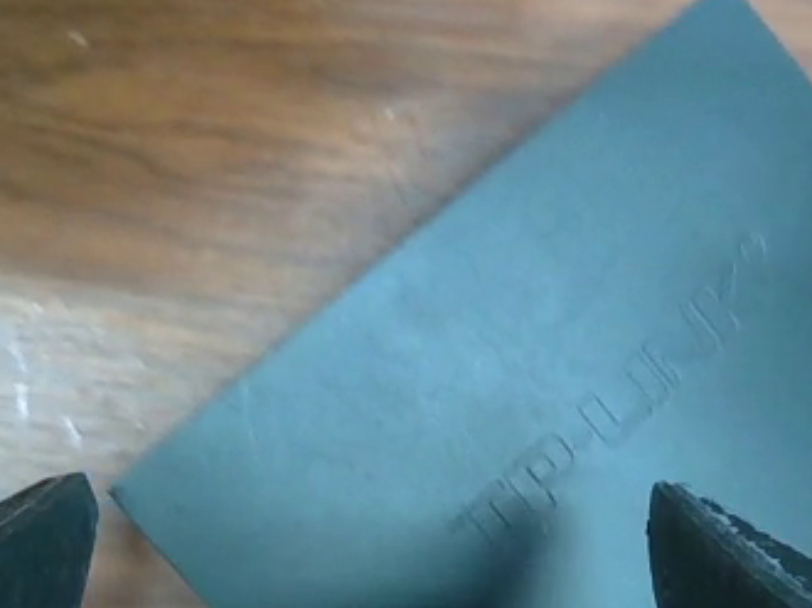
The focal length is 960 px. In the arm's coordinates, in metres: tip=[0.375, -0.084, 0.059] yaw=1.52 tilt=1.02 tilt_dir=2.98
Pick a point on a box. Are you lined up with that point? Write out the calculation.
Box: at (604, 441)
Spot straight below the gripper: (351, 508)
Error right in the image ≈ 0.047 m
Error up in the image ≈ 0.012 m
Image right, in the arm's axes = (cos(yaw), sin(yaw)) = (cos(1.52), sin(1.52)) = (0.051, 0.999)
Image up, in the arm's axes = (-sin(yaw), cos(yaw)) = (-0.999, 0.051)
Move = error right × image right + error up × image up = 0.047 × (0.051, 0.999) + 0.012 × (-0.999, 0.051) = (-0.010, 0.048) m
New position = tip + move = (0.375, -0.084) + (-0.010, 0.048) = (0.365, -0.036) m
Distance to move = √((-0.010)² + 0.048²) = 0.049 m
Lined up (within 0.02 m)? 0.049 ≥ 0.02, so no
